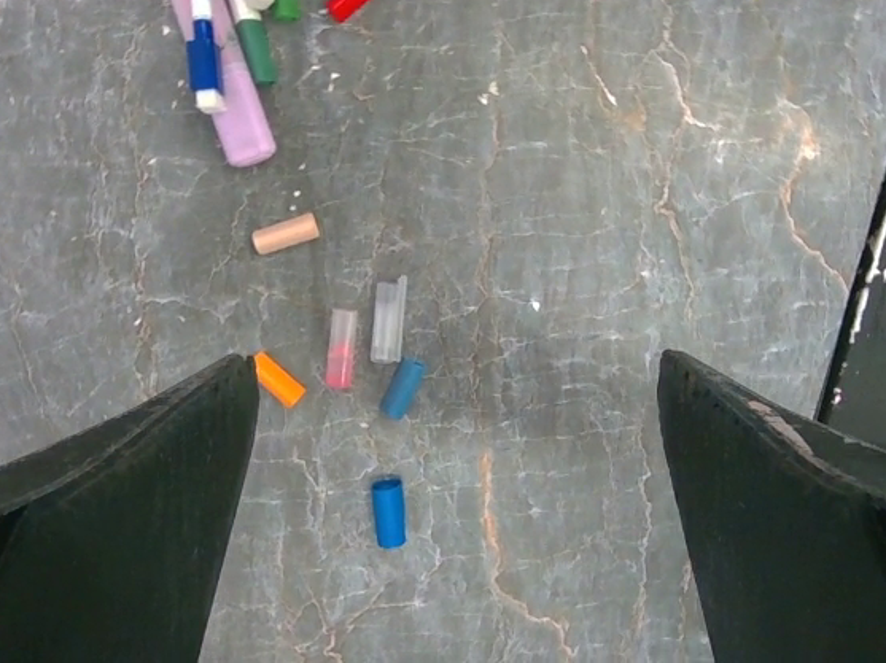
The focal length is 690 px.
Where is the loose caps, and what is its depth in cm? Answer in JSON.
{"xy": [388, 511], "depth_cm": 34.3}
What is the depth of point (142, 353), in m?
0.343
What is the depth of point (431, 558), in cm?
35.9
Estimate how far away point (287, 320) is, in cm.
34.6
